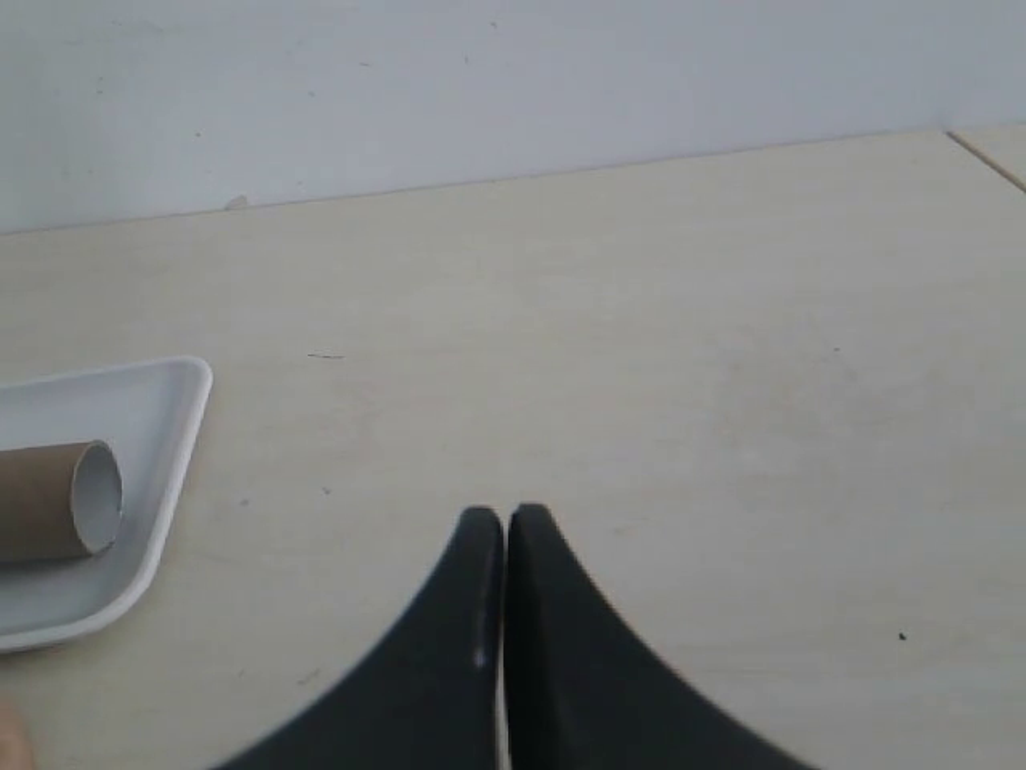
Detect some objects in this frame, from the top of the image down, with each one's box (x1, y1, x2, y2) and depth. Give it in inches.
1. white tray: [0, 358, 213, 651], 17.5 in
2. brown cylinder: [0, 441, 122, 563], 12.9 in

